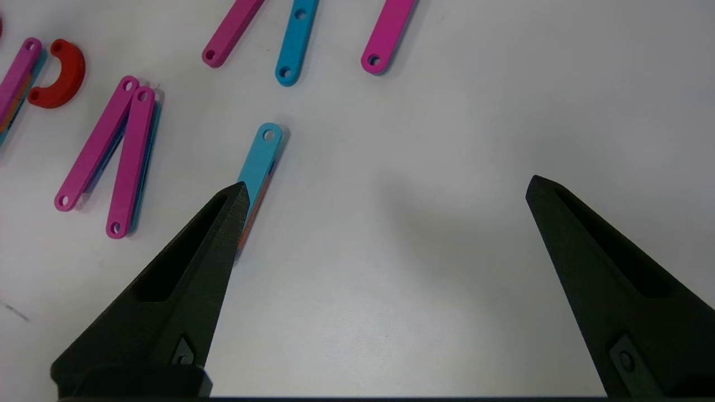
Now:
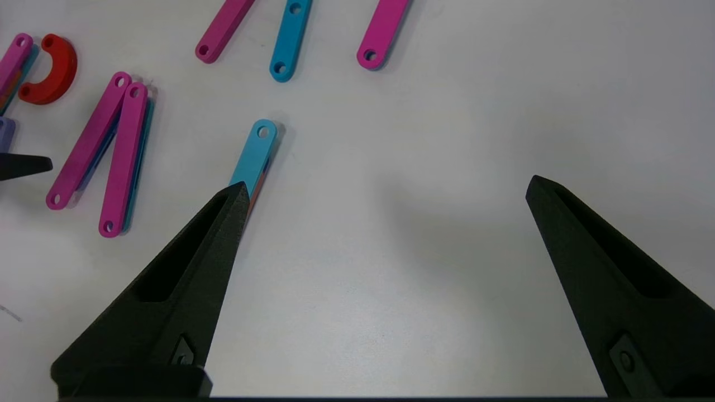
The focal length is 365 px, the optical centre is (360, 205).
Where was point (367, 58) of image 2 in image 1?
[371, 63]
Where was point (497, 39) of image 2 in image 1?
[499, 45]
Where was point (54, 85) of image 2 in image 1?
[63, 89]
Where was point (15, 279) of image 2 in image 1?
[23, 279]
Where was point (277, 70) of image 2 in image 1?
[282, 74]
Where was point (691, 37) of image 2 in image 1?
[689, 43]
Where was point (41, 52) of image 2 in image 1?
[50, 57]
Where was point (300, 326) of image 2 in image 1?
[304, 327]
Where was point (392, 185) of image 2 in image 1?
[395, 187]
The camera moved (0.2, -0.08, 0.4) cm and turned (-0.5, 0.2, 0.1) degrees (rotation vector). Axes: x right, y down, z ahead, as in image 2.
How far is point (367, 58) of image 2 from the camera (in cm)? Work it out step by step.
Same point in image 1: (371, 63)
Lens distortion: small
Corrected for the turn = (371, 63) rotated by (0.5, -0.2, -0.1) degrees = (370, 59)
Parallax in x = 370 - 367 = 3 px, too small to triangulate
Depth ~ 26.6 cm
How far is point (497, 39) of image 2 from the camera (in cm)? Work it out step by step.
Same point in image 1: (499, 45)
Lens distortion: small
Corrected for the turn = (499, 45) rotated by (0.5, -0.2, -0.1) degrees = (498, 41)
Parallax in y = 41 - 39 = 2 px, too small to triangulate
Depth ~ 25.4 cm
